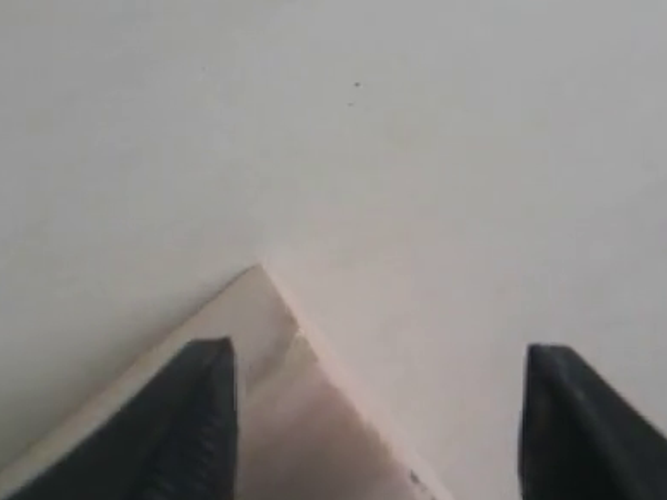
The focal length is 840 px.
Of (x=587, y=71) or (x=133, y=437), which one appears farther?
(x=587, y=71)

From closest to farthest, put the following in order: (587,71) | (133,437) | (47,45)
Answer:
(133,437) → (47,45) → (587,71)

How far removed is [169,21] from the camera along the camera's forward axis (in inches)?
7.55

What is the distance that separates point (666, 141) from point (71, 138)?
15.2 centimetres

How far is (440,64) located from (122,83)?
0.250 ft

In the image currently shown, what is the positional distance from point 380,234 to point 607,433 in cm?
12.4

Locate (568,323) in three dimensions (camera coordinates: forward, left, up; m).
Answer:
(0.227, -0.063, -0.020)

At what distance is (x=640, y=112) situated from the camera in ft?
0.722

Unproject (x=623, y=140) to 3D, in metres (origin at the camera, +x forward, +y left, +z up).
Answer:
(0.221, -0.077, 0.029)

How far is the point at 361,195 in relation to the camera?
209 millimetres

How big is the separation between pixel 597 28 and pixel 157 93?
11.2 cm

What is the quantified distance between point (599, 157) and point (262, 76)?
0.092 metres

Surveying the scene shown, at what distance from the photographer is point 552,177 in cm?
21.9

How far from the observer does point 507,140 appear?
0.214m

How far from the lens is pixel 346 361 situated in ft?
0.712

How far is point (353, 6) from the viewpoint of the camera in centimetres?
19.9

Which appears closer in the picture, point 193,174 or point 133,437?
point 133,437

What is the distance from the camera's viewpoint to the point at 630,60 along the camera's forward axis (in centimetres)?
21.7

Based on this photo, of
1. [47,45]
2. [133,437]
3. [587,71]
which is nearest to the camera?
[133,437]

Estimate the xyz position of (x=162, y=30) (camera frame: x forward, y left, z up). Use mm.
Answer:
(192, 39, 50)

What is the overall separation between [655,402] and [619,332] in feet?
0.079

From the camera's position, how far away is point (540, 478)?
11.0 centimetres

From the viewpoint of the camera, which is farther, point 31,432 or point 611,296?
point 611,296
